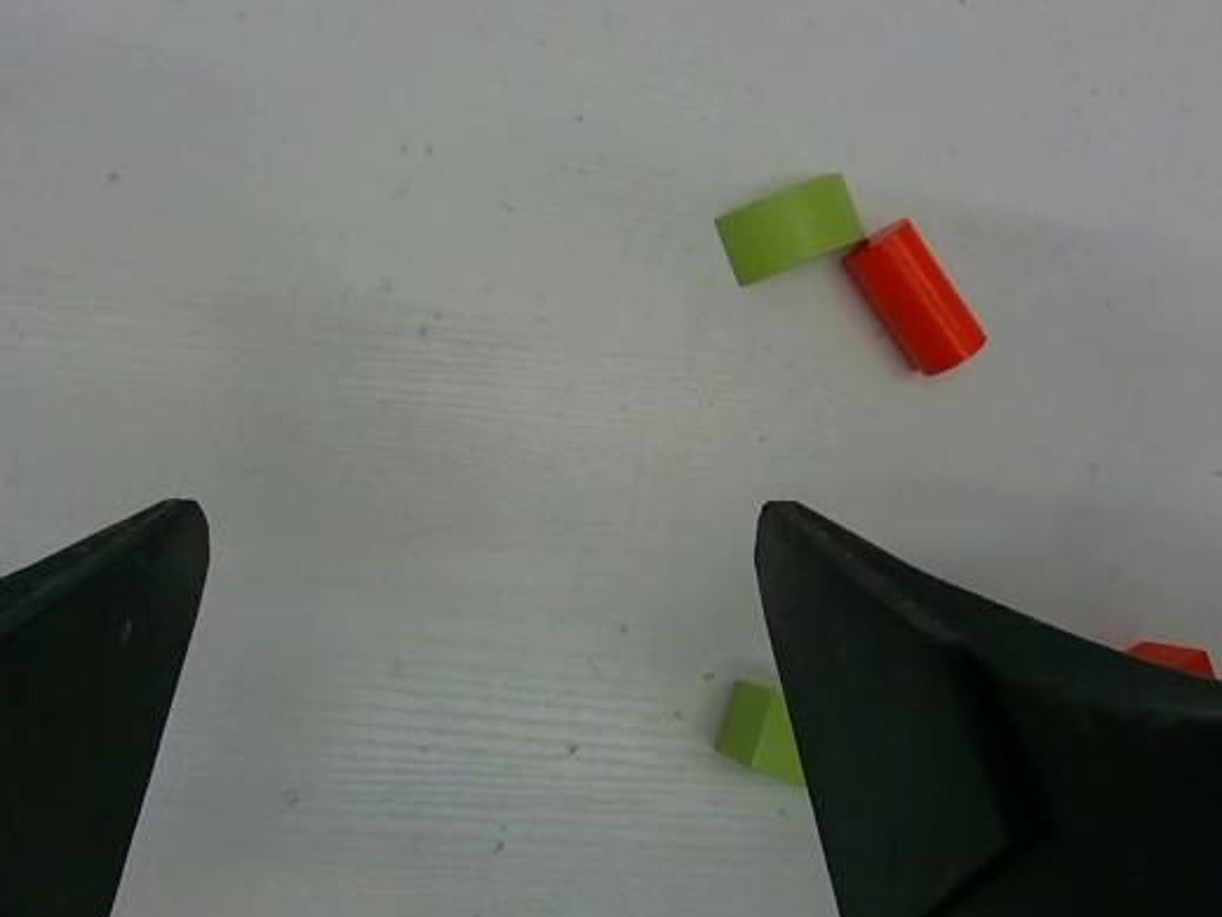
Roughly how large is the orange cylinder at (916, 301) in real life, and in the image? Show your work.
Actual size ≈ 5.1 cm
Endpoints: (874, 238), (958, 363)
Size in the image = √((958 − 874)² + (363 − 238)²) = 151 px
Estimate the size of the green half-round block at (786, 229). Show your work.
Actual size ≈ 4.7 cm
Endpoints: (726, 252), (853, 204)
Size in the image = √((853 − 726)² + (252 − 204)²) = 136 px
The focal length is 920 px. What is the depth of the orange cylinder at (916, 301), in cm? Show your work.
Depth = focal length × actual size ÷ size in the image = 920 × 5.1 ÷ 151 = 31.1 cm
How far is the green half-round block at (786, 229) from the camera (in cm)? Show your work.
Depth = focal length × actual size ÷ size in the image = 920 × 4.7 ÷ 136 = 31.8 cm
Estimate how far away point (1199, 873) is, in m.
0.057
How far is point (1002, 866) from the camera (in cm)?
7.5
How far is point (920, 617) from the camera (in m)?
0.093
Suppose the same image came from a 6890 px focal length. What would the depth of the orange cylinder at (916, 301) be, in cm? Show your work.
Depth = focal length × actual size ÷ size in the image = 6890 × 5.1 ÷ 151 = 232.7 cm
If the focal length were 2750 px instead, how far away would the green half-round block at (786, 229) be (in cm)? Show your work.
Depth = focal length × actual size ÷ size in the image = 2750 × 4.7 ÷ 136 = 95.0 cm
